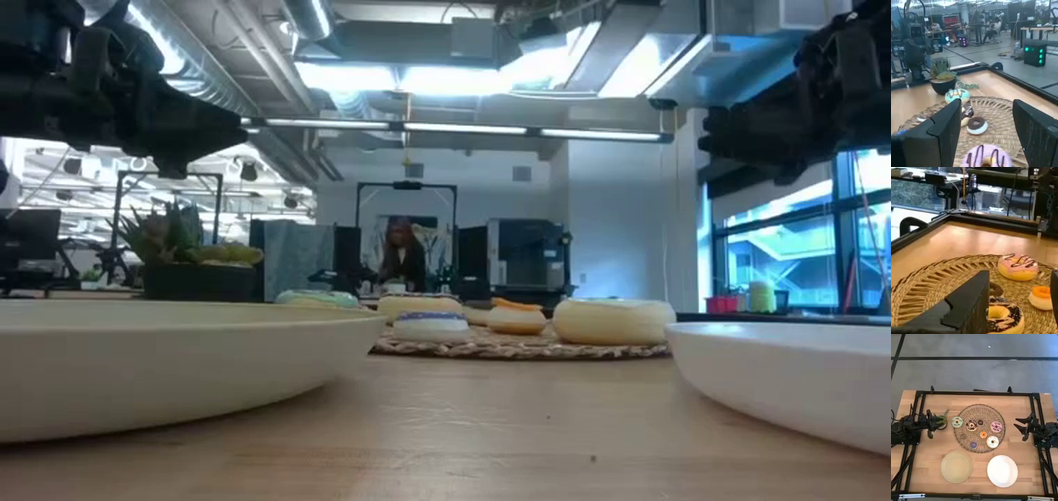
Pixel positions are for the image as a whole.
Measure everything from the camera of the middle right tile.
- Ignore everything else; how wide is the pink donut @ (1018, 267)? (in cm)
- 8.6 cm
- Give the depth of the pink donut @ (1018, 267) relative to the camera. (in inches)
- 19.4 in
